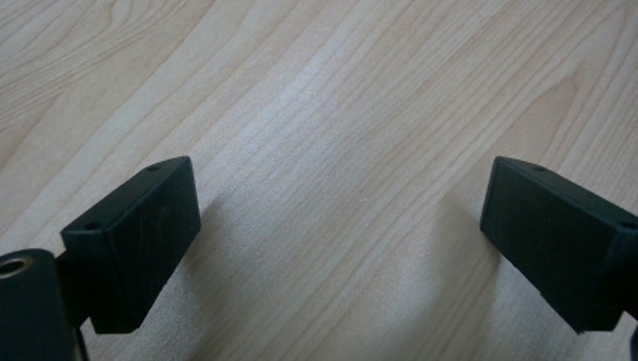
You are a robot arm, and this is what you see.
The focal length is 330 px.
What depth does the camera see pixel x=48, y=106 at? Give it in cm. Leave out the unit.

11.4

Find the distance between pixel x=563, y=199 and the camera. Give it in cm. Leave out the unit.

6.5

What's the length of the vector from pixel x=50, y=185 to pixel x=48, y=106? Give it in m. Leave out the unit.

0.032

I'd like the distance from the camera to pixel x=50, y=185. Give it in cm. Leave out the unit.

10.2

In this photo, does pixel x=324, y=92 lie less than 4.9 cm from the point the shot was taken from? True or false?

false

